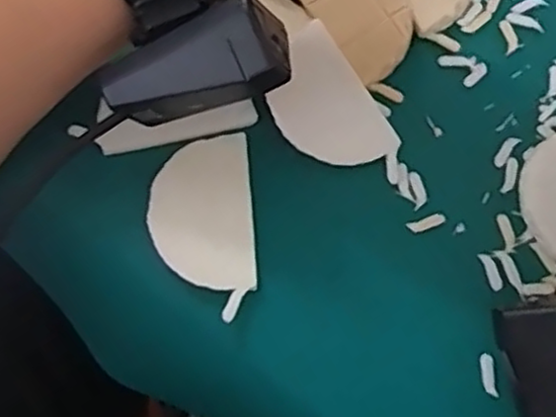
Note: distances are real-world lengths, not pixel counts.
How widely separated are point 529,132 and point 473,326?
0.308 ft

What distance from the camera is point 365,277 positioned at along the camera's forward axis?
295 millimetres

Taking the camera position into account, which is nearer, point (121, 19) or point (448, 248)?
point (121, 19)

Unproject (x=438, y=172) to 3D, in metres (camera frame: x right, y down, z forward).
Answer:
(0.071, -0.016, 0.312)

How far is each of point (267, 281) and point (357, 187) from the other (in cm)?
5.8

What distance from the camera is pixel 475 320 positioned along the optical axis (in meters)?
0.290

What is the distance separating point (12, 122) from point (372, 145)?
15.2 centimetres

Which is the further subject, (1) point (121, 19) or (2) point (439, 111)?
(2) point (439, 111)

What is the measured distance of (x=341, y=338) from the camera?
28.7 centimetres

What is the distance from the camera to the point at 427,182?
31.0 centimetres

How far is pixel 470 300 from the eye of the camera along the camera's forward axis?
0.292m

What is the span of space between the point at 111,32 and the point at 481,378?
200mm

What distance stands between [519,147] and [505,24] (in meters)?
0.065

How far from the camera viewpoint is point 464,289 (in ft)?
0.965

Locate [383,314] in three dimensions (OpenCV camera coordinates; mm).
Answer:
(44, 44, 289)

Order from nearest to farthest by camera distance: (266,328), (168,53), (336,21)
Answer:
(168,53)
(266,328)
(336,21)

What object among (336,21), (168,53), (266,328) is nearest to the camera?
(168,53)

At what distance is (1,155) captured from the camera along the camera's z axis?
293 millimetres

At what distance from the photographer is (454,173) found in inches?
12.29

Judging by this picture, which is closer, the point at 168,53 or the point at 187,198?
the point at 168,53

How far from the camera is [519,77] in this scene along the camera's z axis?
330mm

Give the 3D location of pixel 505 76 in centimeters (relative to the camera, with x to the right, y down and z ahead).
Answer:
(10.6, -6.2, 33.0)

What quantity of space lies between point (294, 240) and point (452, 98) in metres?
0.102
